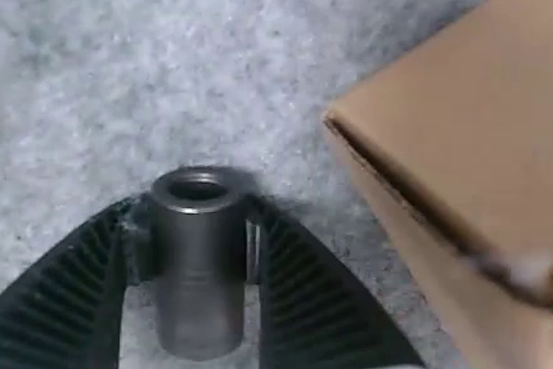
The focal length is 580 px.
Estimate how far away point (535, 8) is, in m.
0.11
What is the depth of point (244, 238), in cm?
11.1
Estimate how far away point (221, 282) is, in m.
0.11
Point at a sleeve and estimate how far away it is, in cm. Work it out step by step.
Pixel: (199, 289)
Edges: (198, 166), (198, 360)
Span in the image = 360 - 166 = 194 px
Actual span ~ 3.8 cm
Depth = focal length * actual span / span in the image = 580 * 3.8 / 194 = 11.4 cm
